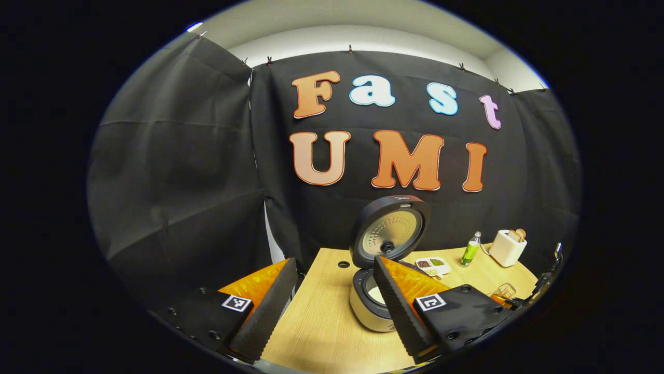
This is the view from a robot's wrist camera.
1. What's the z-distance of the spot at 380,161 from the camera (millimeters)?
Somewhere near 763 mm.
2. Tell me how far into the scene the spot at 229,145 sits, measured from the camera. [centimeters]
70 cm from the camera.
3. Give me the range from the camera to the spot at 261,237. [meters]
About 0.92 m from the camera.
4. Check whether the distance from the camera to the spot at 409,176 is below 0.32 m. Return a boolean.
false
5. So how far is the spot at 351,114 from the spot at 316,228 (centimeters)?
I'd say 77 cm.
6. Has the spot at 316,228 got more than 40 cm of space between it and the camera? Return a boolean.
true
